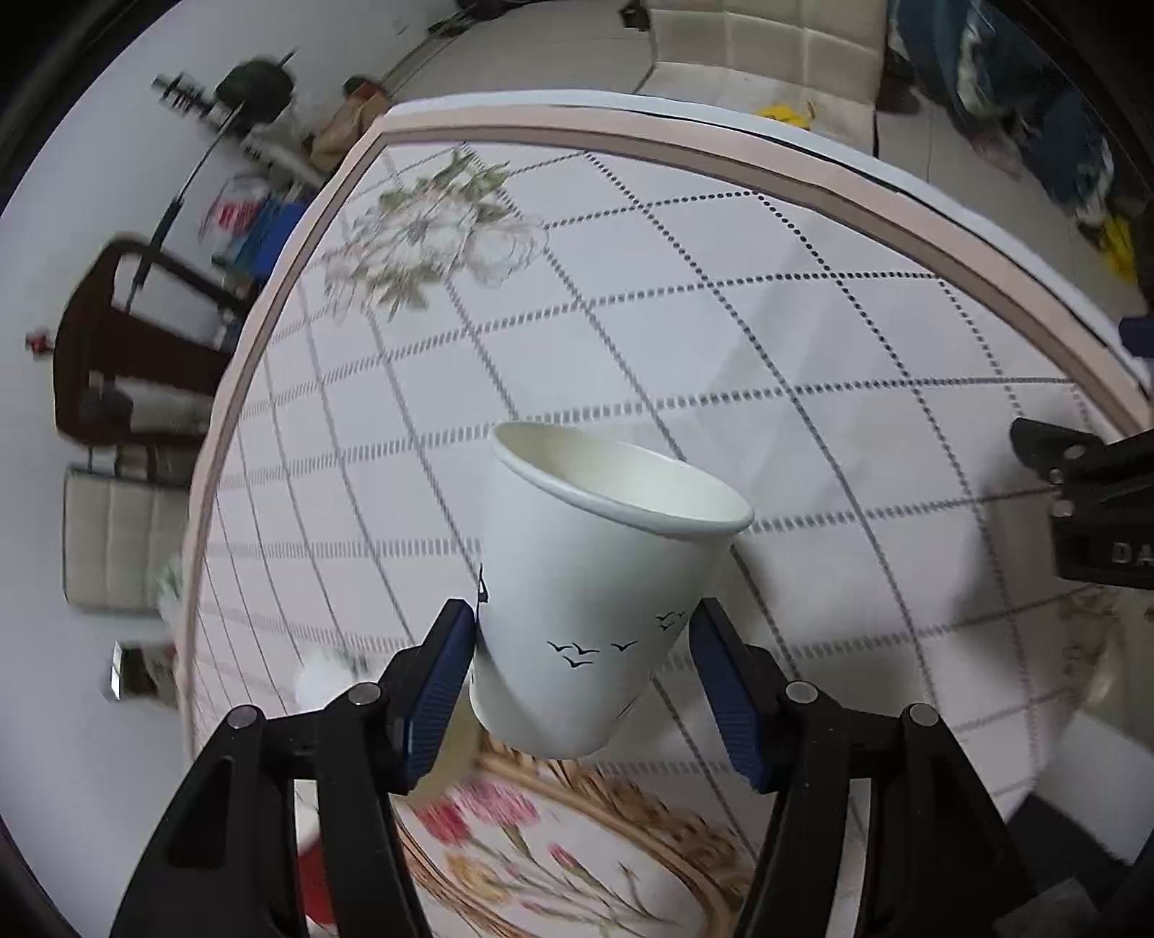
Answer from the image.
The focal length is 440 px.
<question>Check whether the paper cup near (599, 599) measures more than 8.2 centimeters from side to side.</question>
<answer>No.</answer>
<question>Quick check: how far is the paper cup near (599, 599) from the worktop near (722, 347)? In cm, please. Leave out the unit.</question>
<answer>14</answer>
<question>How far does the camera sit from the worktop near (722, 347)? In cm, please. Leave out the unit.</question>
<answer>18</answer>
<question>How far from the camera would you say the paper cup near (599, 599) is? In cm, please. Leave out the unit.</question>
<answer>9</answer>
